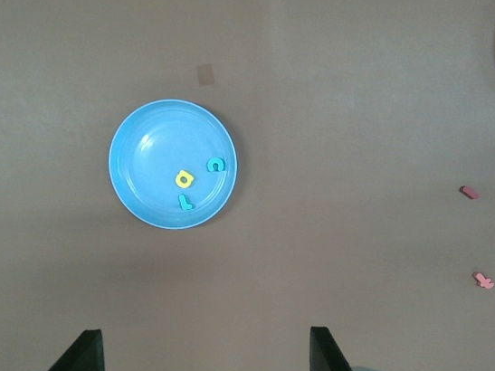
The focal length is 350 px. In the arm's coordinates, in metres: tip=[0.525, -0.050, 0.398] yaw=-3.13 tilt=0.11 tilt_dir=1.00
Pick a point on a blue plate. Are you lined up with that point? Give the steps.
Blue plate: pixel (142, 154)
Going straight down, the gripper lands at: (239, 197)
Error right in the image ≈ -0.151 m
Error up in the image ≈ 0.073 m
Image right, in the arm's axes = (cos(yaw), sin(yaw)) = (cos(-3.13), sin(-3.13)) = (-1.000, -0.012)
Image up, in the arm's axes = (-sin(yaw), cos(yaw)) = (0.012, -1.000)
Move = error right · image right + error up · image up = -0.151 · (-1.000, -0.012) + 0.073 · (0.012, -1.000) = (0.152, -0.071) m
New position = tip + move = (0.525, -0.050) + (0.152, -0.071) = (0.677, -0.121) m
Distance to move = √(0.152² + (-0.071)²) = 0.168 m
Lined up (within 0.02 m)? 0.168 ≥ 0.02, so no
